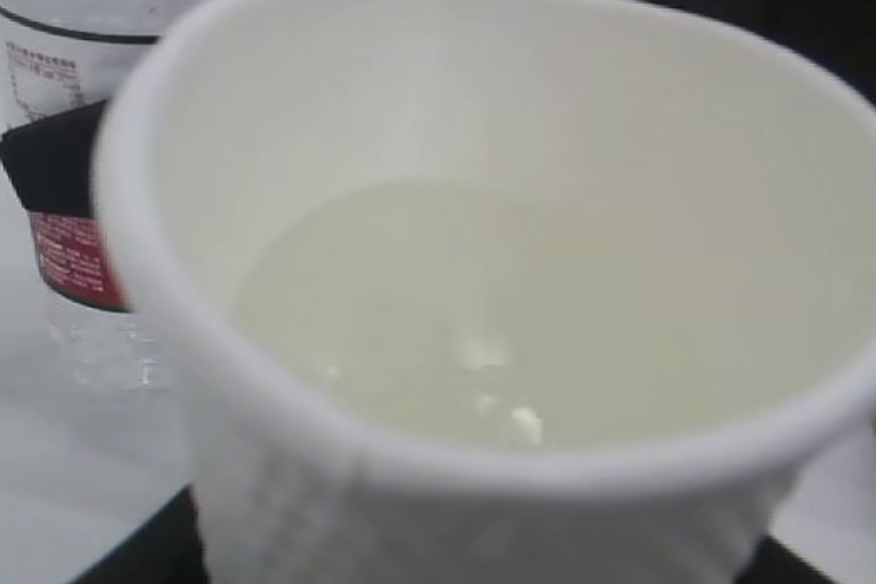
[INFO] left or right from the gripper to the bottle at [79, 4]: Left.
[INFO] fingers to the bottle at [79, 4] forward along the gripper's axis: 100 mm.
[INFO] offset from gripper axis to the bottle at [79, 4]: 83 mm left / 70 mm up.
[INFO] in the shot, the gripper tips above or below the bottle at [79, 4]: Below.
